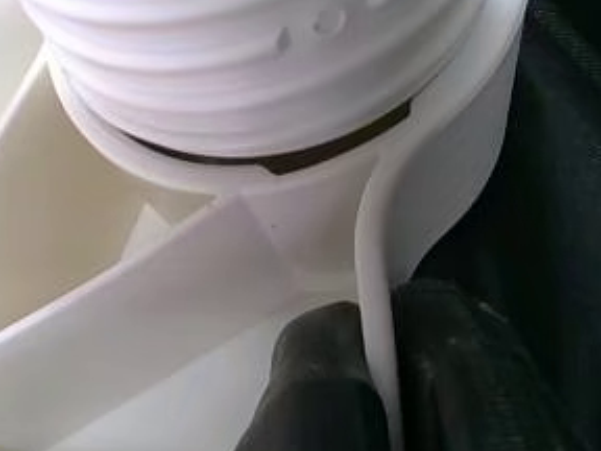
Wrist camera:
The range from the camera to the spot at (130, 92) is 79 millimeters.
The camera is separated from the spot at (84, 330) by 107 millimeters.
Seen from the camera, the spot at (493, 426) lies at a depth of 64 millimeters.
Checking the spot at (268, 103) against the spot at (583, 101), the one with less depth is the spot at (268, 103).
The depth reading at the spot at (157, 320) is 110 millimeters.
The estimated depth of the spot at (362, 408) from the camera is 68 millimeters.
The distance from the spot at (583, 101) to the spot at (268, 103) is 63 millimeters.
